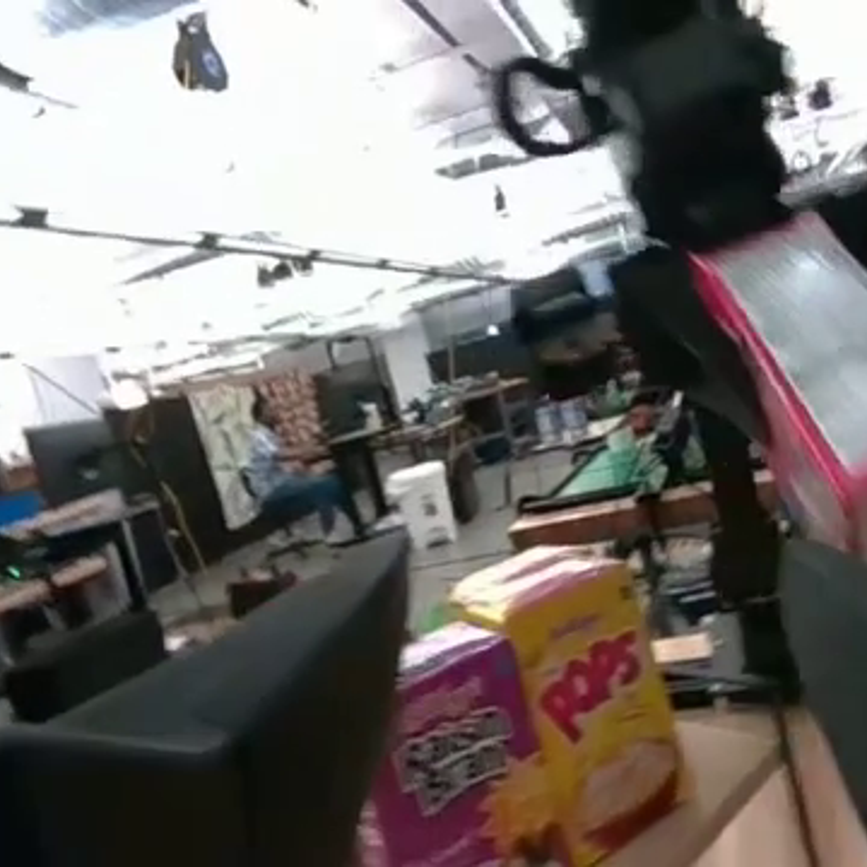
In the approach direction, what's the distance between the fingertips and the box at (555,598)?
21.3 cm.

